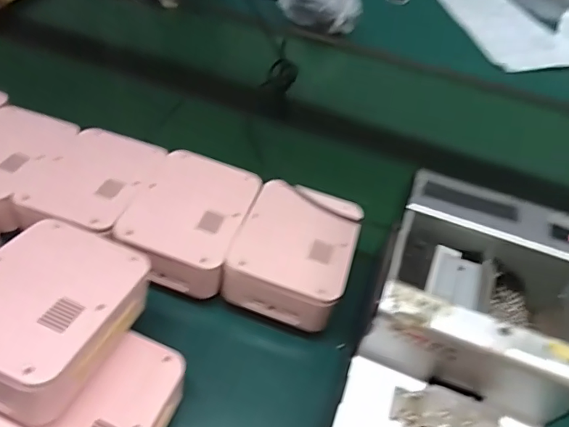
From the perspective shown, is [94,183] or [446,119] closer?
[94,183]

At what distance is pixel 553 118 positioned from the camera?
24.92 inches

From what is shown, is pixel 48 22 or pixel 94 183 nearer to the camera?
pixel 94 183

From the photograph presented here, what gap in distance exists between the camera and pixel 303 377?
0.401m

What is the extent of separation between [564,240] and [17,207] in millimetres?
421

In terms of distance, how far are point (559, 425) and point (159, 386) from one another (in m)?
0.315

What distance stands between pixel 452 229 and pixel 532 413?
12.6 centimetres

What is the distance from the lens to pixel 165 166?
461 millimetres

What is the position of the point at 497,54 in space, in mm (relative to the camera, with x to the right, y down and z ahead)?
(340, -254, 794)

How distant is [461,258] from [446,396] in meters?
0.089

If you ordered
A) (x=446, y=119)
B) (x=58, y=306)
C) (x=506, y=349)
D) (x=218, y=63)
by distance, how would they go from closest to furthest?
(x=506, y=349) → (x=58, y=306) → (x=446, y=119) → (x=218, y=63)

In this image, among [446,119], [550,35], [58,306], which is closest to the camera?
[58,306]

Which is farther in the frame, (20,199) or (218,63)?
(218,63)

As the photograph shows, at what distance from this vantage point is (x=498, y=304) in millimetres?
367

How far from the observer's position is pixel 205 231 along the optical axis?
417 millimetres

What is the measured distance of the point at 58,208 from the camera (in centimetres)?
40.6

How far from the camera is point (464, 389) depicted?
323mm

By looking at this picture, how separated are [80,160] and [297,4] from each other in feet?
1.529

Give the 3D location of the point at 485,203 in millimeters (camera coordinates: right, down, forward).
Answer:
(138, -7, 340)

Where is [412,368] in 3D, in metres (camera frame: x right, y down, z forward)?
(0.085, 0.103, 0.327)

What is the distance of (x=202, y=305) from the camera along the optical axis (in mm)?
427

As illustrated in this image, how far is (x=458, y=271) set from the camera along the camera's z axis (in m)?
0.324

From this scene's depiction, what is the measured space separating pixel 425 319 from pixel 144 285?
20.1cm
